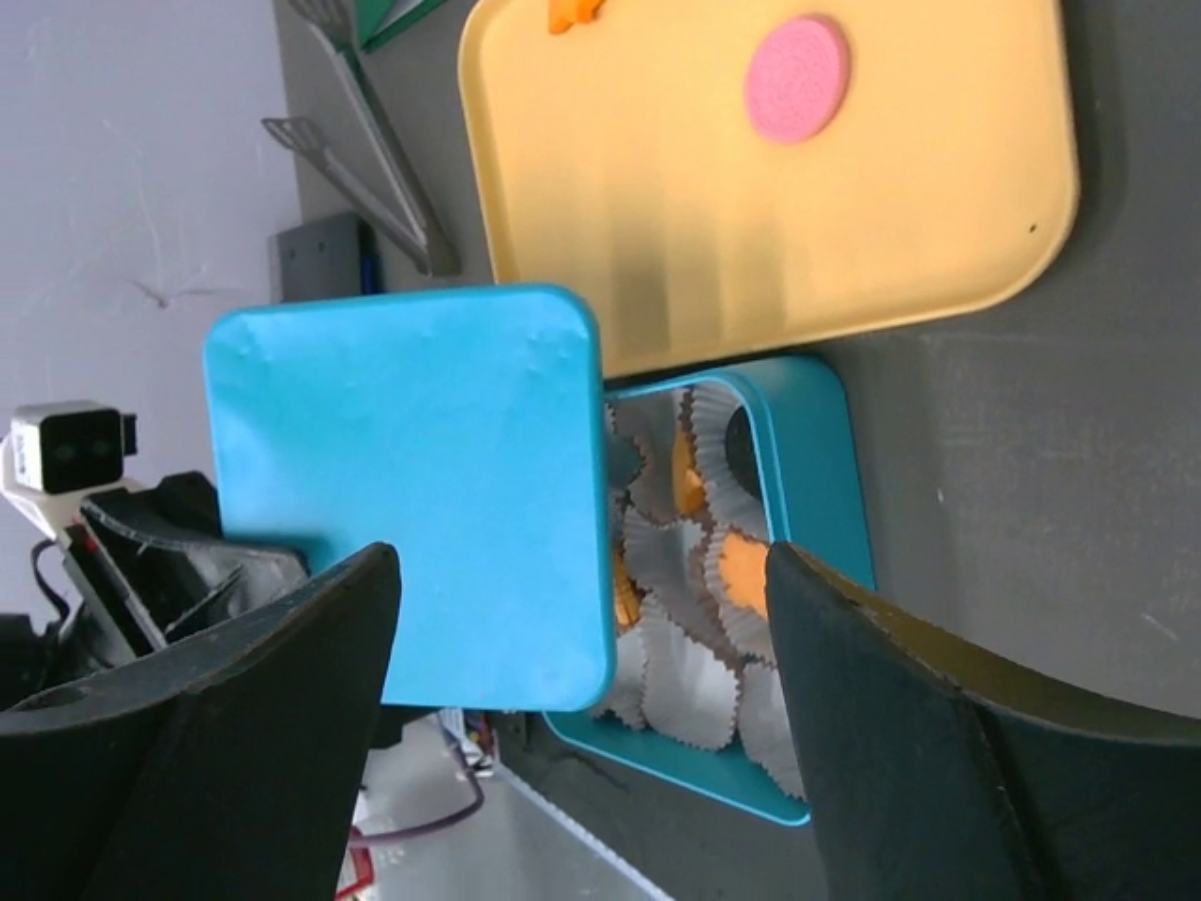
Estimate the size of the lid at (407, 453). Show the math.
Physical span ≈ 17.9 cm
Edges: (399, 296), (420, 704)
Apparent span = √((420 - 399)² + (704 - 296)²) = 409 px
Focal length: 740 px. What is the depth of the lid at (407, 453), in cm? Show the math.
Distance = focal length · physical span / apparent span = 740 · 17.9 / 409 = 32.4 cm
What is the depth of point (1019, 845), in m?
0.062
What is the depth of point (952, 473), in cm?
27.3
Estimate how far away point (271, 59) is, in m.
0.725
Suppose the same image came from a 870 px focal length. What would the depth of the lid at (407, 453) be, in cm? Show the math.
Distance = focal length · physical span / apparent span = 870 · 17.9 / 409 = 38.1 cm
